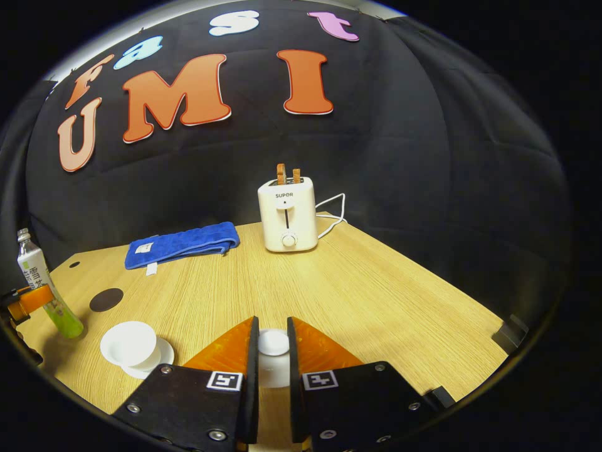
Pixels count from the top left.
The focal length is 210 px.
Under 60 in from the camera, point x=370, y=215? Yes
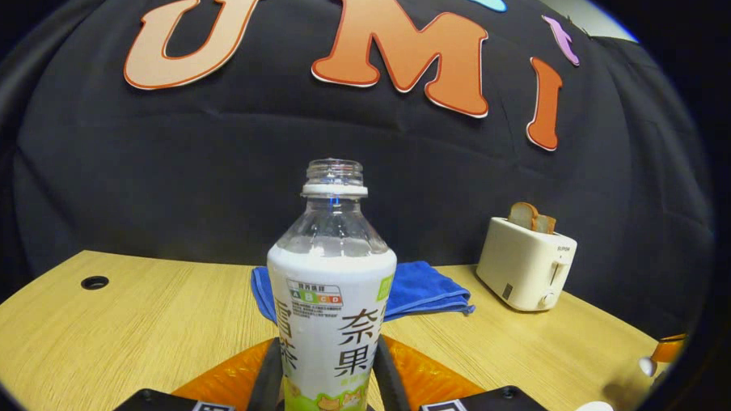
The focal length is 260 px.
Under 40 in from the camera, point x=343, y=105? Yes
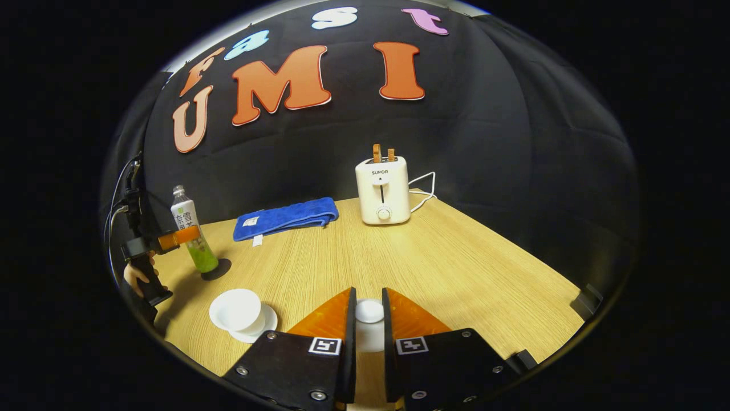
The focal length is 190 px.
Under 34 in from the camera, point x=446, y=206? Yes
